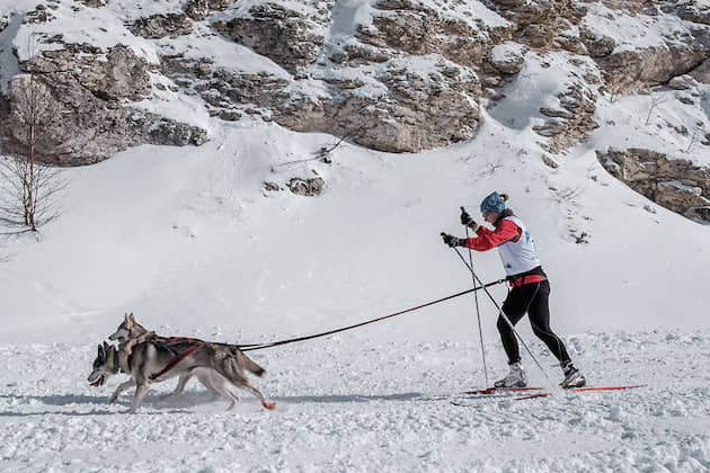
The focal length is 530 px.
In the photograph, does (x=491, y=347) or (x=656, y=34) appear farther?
(x=656, y=34)

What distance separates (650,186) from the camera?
1883 centimetres

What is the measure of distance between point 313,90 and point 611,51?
12.9 m

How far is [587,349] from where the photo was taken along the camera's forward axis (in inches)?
357

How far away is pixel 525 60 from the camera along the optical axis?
20324 millimetres

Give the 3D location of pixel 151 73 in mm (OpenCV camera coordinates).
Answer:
(-6540, -5232, 16377)

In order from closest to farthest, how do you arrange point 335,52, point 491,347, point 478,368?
point 478,368 < point 491,347 < point 335,52

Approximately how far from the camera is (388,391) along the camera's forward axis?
6.54 m

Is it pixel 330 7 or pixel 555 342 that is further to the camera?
pixel 330 7

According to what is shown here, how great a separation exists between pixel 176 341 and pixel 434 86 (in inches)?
587

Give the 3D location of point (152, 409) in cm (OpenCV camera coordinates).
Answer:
(-214, 182, 545)

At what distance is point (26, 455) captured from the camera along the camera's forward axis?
3.69 m

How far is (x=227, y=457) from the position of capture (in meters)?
3.71

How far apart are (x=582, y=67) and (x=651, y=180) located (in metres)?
5.50

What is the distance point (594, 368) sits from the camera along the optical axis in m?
7.56

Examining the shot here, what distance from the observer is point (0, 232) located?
495 inches

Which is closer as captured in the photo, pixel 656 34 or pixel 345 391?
pixel 345 391

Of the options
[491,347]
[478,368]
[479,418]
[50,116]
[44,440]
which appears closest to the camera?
[44,440]

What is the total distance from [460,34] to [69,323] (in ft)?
52.7

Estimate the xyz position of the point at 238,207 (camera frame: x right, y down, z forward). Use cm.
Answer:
(-332, -82, 1471)

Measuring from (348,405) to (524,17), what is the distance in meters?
19.7

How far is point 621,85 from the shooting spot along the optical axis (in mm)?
21949

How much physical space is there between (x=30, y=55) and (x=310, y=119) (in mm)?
8508
